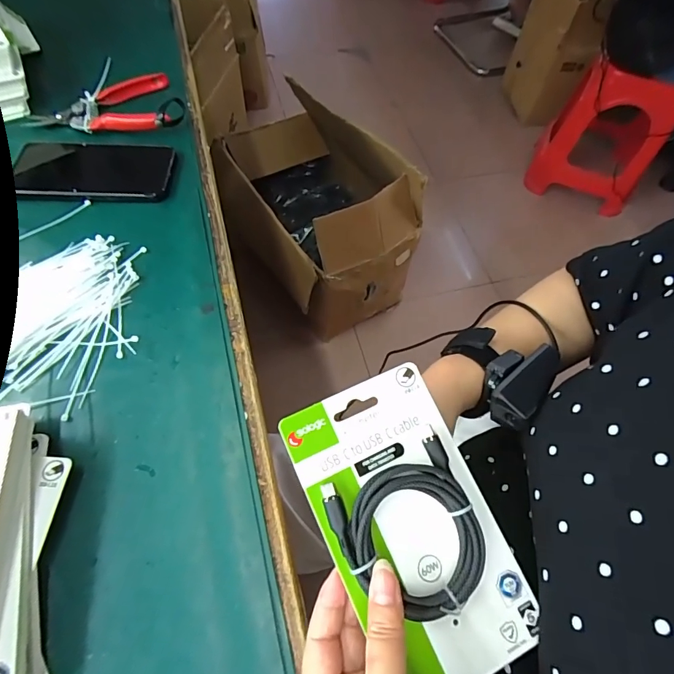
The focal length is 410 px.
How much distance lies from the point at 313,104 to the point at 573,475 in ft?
3.77

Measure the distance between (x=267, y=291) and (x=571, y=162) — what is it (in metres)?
1.19

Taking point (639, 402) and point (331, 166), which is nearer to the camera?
point (639, 402)

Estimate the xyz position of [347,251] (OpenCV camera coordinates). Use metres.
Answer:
(0.024, -0.194, 0.919)

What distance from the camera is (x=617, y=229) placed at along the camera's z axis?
1.55 metres

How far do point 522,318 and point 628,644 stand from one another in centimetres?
22.9

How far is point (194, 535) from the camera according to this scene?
269 millimetres

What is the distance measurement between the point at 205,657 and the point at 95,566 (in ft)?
0.30

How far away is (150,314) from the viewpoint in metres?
0.35

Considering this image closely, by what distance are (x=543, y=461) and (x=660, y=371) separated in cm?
8.5

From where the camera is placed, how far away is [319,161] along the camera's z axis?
1.29 m

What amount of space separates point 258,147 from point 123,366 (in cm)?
107.1

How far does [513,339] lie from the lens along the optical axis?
1.089 ft

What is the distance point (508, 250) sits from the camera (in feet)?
5.17

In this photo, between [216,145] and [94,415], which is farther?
[216,145]

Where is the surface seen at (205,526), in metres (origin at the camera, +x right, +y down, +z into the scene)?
(-0.088, 0.127, 0.271)

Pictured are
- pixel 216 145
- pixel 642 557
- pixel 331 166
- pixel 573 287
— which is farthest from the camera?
pixel 331 166

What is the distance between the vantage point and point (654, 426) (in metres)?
0.20

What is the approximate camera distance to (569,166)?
1435mm

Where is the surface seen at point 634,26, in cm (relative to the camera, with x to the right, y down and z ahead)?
(83.8, -87.4, 114.1)

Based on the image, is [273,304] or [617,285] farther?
[273,304]

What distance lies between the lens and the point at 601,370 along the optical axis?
0.25 m

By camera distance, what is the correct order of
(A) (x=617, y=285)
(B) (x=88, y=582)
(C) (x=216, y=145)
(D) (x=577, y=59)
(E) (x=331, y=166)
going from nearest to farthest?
(B) (x=88, y=582), (A) (x=617, y=285), (C) (x=216, y=145), (E) (x=331, y=166), (D) (x=577, y=59)
